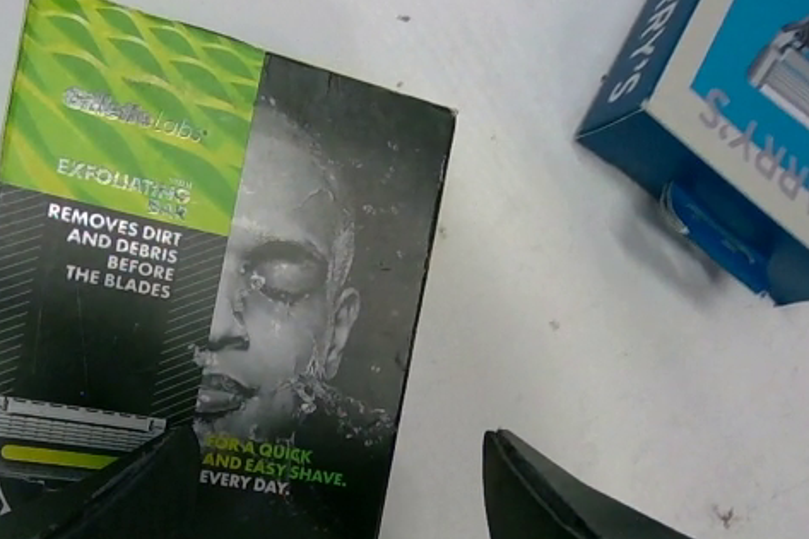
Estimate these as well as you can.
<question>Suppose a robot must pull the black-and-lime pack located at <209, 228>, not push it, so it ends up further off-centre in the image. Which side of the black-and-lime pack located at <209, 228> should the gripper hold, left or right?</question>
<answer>Left.</answer>
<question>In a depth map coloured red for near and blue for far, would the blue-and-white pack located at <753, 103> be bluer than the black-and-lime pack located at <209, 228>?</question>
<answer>Yes.</answer>
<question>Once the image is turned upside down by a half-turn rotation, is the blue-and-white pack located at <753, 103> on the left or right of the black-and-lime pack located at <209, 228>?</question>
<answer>Left.</answer>
